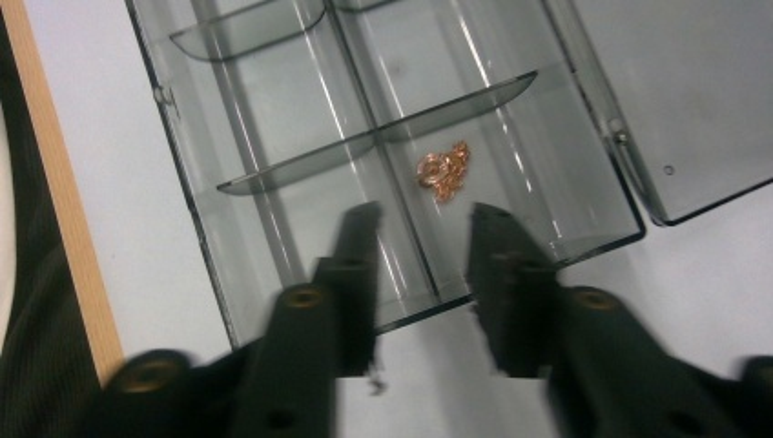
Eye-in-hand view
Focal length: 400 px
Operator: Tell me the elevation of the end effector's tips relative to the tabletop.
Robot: About 46 mm
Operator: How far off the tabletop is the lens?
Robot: About 158 mm
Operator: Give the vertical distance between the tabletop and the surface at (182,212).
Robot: About 0 mm
